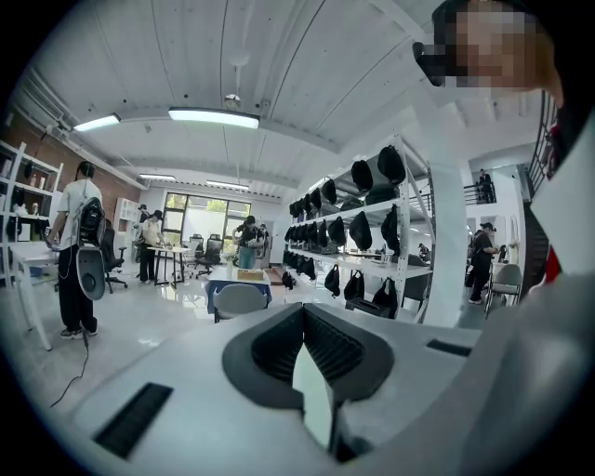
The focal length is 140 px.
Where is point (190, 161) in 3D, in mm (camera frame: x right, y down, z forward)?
(-2710, -1812, 2743)

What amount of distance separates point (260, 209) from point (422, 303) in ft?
15.823

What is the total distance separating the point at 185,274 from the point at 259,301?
9.705 feet

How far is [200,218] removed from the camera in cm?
408.3

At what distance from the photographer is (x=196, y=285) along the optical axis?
242.6 centimetres

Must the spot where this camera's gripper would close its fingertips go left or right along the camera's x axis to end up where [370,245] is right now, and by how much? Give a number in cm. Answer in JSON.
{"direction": "right", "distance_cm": 48.1}

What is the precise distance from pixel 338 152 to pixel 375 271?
213.6cm

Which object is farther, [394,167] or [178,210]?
[178,210]

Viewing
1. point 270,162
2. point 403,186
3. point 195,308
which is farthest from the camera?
point 270,162

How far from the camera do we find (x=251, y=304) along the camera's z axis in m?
1.083

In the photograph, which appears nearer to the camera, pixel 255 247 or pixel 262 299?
pixel 262 299

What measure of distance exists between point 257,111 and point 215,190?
350.7 cm

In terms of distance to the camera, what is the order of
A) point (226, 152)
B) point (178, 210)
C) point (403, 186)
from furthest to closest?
point (178, 210) → point (226, 152) → point (403, 186)

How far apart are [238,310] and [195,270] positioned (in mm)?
3333

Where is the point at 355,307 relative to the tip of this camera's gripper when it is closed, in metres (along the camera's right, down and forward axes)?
(0.272, 0.311, 0.508)

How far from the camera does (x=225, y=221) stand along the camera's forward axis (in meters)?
4.391

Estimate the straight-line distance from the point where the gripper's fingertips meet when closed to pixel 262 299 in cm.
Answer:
121.9

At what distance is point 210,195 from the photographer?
13.712ft

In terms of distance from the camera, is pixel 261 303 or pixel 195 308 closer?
pixel 261 303

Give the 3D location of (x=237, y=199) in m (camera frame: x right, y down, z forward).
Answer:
(-2.118, -1.192, 4.544)

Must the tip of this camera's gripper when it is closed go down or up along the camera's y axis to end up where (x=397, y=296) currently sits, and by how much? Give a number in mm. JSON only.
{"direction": "down", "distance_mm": 282}

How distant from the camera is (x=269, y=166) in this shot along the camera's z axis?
320.9 centimetres

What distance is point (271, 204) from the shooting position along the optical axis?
4.904 metres

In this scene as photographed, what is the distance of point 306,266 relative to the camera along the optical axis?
1524mm

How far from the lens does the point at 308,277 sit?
5.312 ft

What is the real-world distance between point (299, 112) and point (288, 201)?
3195 millimetres

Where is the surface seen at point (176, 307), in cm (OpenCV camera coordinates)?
(-179.5, 107.9, 151.8)
